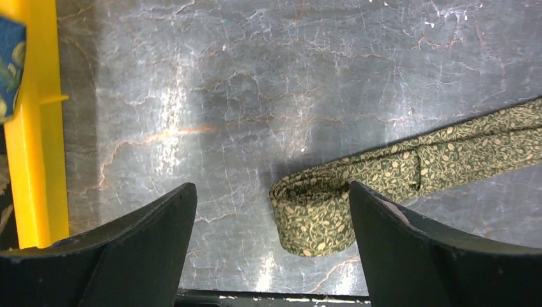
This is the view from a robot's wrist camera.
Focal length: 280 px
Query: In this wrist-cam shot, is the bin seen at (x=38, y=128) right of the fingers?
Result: No.
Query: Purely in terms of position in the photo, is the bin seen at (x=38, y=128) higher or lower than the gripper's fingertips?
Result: Higher.
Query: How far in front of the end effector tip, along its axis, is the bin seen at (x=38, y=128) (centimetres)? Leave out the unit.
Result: 3.1
